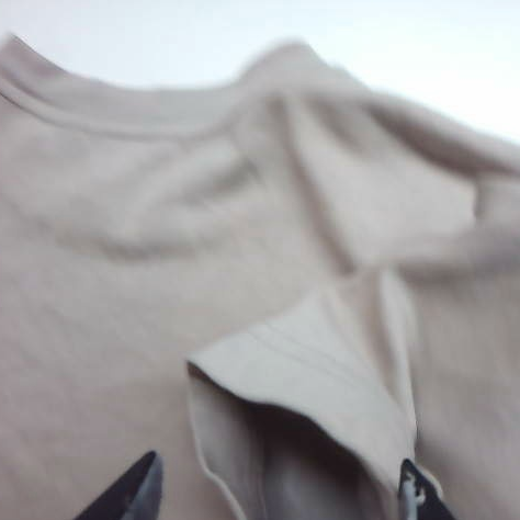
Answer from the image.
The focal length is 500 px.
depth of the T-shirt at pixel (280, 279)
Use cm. 20.0 cm
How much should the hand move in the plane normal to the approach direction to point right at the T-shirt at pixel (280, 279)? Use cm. 1.1 cm left, then 2.9 cm down
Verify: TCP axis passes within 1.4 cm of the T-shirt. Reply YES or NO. NO
